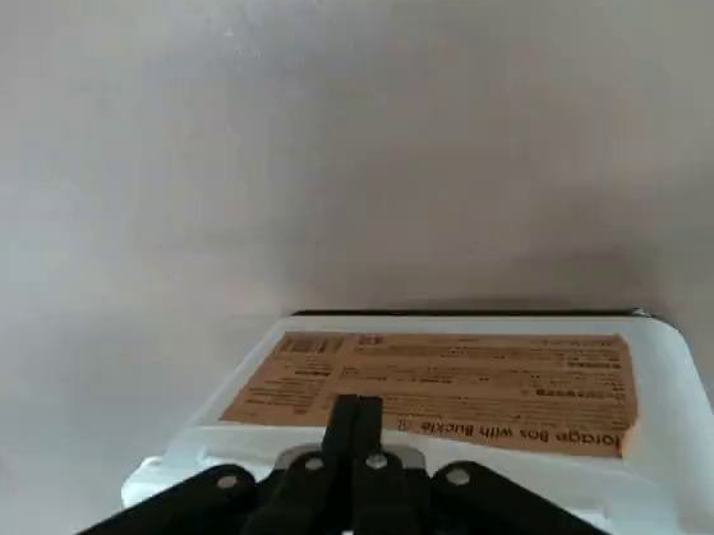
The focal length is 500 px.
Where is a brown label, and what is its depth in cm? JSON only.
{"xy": [542, 393], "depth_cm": 17.4}
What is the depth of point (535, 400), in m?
0.17
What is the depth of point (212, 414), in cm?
19.4
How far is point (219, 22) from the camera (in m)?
0.20
